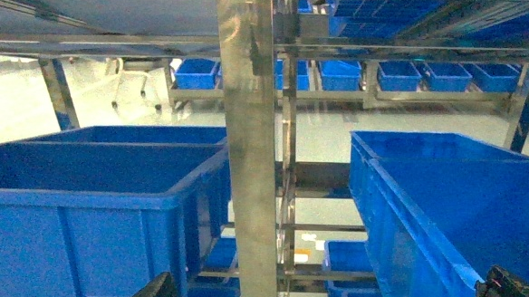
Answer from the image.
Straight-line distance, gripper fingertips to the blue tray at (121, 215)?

0.396 meters

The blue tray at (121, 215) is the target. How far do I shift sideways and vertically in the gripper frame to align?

0.216 meters left, then 0.161 meters down

